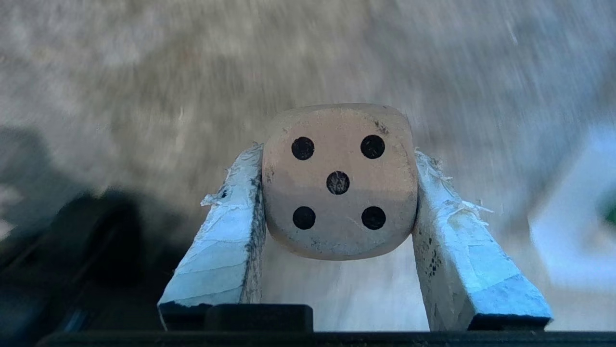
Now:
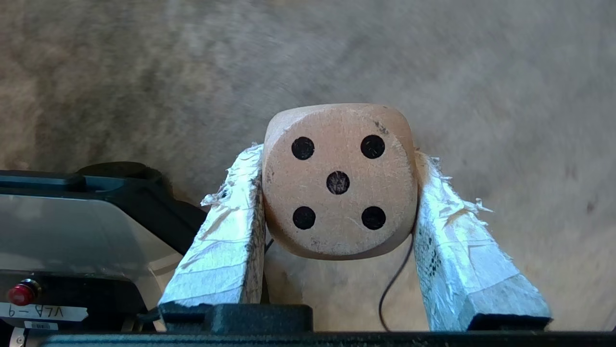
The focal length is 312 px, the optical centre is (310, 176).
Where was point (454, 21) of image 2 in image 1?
[595, 109]
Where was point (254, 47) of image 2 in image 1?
[317, 100]
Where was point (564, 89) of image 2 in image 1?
out of view
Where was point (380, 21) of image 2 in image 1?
[497, 94]
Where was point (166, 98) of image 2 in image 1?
[192, 143]
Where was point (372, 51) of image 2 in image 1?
[473, 129]
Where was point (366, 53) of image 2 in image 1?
[464, 130]
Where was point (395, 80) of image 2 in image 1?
[490, 166]
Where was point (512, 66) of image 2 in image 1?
out of view
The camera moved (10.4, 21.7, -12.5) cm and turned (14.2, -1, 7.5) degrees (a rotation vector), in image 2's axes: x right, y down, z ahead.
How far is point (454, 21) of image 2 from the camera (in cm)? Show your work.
In image 1: (595, 109)
Lens distortion: small
Corrected for the turn = (595, 109) rotated by (-14.2, 1, -7.5) degrees = (589, 151)
Parallax in x = 589 - 454 = 135 px
Pixels from centre = 589 - 310 = 279 px
Depth = (focal length * move right - pixels from centre * move ahead) / parallax = (312 * 10.4 - 279 * (-12.5)) / 135 = (3244.8 - (-3487.5)) / 135 = 6732.3 / 135 = 49.9 cm
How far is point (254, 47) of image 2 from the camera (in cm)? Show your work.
In image 1: (317, 100)
Lens distortion: small
Corrected for the turn = (317, 100) rotated by (-14.2, 1, -7.5) degrees = (317, 178)
Parallax in y = 178 - 47 = 131 px
Pixels from centre = 178 - 176 = 2 px
Depth = (focal length * move down - pixels from centre * move ahead) / parallax = (312 * 21.7 - 2 * (-12.5)) / 131 = (6770.4 - (-25)) / 131 = 6795.4 / 131 = 51.9 cm
